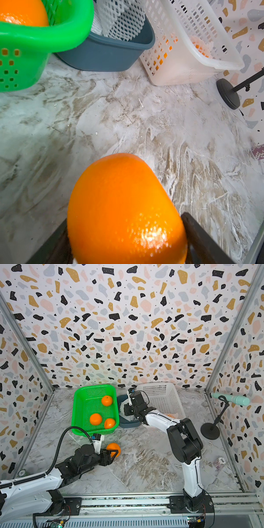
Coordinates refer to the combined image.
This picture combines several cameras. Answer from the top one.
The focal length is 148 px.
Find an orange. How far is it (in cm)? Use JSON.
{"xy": [124, 210], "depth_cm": 6.9}
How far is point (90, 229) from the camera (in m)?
0.067
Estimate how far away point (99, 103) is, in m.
0.212
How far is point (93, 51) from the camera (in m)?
0.178
